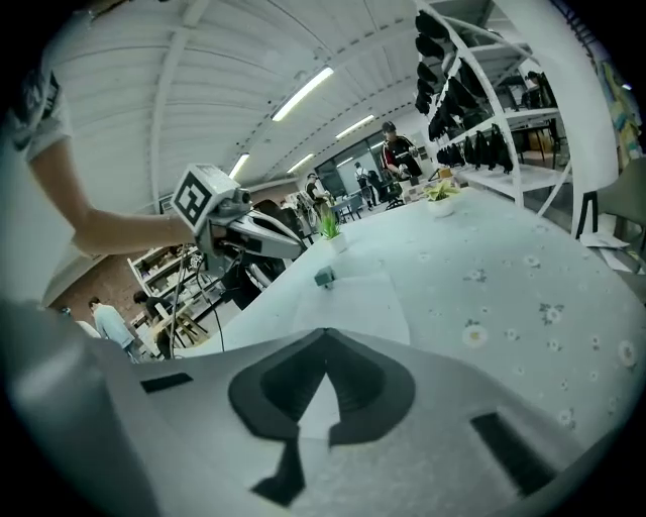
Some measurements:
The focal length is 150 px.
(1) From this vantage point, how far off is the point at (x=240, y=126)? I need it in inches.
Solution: 84.6 inches or so.
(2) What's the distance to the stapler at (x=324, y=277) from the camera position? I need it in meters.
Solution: 0.238 meters.
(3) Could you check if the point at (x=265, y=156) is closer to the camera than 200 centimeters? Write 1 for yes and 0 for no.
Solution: 0
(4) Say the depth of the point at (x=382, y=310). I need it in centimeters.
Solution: 16.7 centimeters.
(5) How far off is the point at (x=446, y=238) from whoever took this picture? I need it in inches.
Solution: Looks like 8.9 inches.
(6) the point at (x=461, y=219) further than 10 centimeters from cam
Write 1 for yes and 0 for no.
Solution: 1
